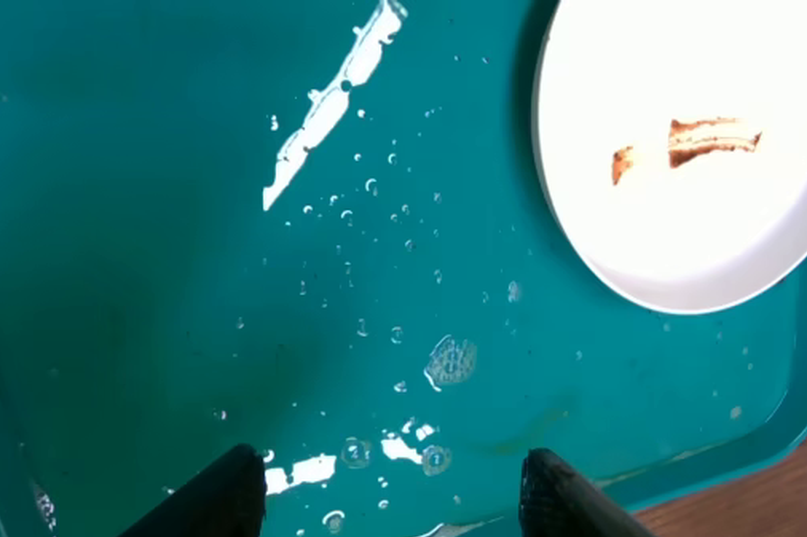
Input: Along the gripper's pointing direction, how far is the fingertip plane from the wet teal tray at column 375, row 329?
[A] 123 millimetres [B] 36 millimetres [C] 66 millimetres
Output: [A]
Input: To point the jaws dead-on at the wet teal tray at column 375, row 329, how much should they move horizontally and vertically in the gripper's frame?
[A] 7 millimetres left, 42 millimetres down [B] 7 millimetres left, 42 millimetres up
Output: [A]
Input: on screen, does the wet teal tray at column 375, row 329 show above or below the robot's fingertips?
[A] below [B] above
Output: [B]
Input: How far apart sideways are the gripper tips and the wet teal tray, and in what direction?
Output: 7 millimetres left
